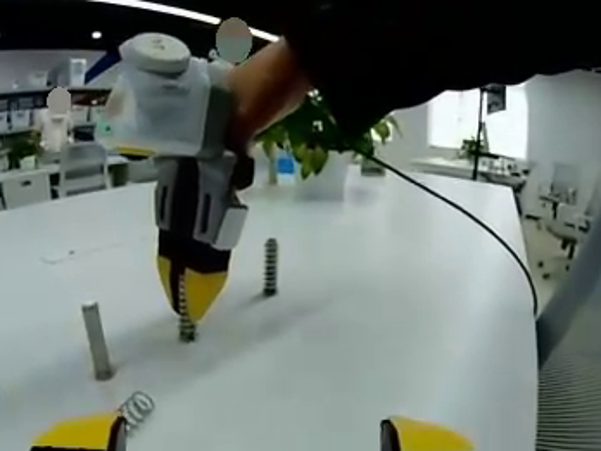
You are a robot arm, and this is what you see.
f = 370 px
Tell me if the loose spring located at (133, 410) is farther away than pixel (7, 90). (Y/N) N.
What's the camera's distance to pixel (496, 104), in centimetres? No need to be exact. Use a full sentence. The distance between the lens and pixel (496, 104) is 267 centimetres.
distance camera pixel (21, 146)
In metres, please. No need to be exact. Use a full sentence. Pixel (21, 146) has a depth from the camera of 2.71 metres.
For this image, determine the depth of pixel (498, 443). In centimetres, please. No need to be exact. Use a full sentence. The z-distance from the camera to pixel (498, 443) is 17 centimetres.
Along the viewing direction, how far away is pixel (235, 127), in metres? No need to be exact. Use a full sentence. Looking through the camera, pixel (235, 127) is about 0.23 metres away.
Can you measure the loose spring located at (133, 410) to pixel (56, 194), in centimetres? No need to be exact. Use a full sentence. The real-world distance between the loose spring located at (133, 410) and pixel (56, 194) is approximately 308 centimetres.
